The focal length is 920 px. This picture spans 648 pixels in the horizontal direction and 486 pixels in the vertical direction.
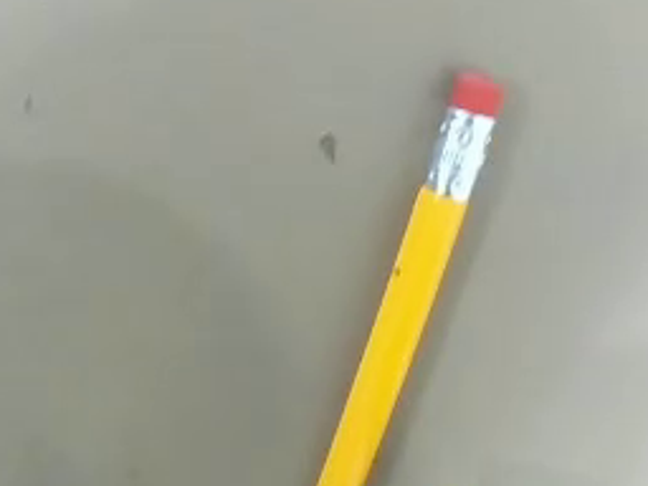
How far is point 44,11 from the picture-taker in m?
0.122

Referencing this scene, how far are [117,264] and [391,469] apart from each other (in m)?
0.059

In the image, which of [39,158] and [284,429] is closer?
[39,158]

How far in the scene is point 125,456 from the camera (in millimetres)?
149

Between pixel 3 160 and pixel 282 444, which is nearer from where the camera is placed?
pixel 3 160

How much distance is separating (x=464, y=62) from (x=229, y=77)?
0.111 feet

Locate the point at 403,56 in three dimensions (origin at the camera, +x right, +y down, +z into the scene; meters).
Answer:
(0.012, -0.027, 0.130)

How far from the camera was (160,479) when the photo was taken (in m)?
0.152

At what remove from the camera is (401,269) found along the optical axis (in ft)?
0.454

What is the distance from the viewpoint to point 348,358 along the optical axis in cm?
14.7

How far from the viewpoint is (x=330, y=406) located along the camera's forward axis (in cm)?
15.0

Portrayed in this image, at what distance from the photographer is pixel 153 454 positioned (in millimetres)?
149

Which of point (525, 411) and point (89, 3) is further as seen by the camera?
point (525, 411)

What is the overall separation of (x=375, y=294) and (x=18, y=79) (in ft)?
0.206

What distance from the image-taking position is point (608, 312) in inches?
5.85

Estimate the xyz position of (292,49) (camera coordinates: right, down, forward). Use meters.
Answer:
(-0.004, -0.027, 0.128)

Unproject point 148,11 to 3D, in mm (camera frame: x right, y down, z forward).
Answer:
(-24, -32, 123)

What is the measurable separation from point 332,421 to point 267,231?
0.036 m

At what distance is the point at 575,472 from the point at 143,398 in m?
0.079

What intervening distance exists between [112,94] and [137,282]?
2.9 centimetres

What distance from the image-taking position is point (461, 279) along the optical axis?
5.65 inches
